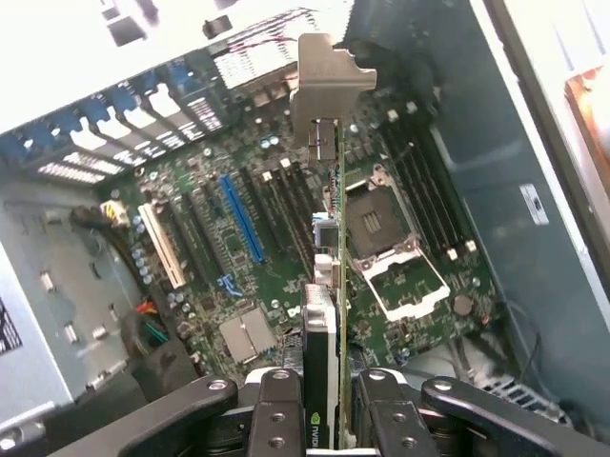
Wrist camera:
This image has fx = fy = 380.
Query: Find the green motherboard and give the pixel.
Result: column 277, row 286
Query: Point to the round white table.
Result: The camera can't see the round white table from here.
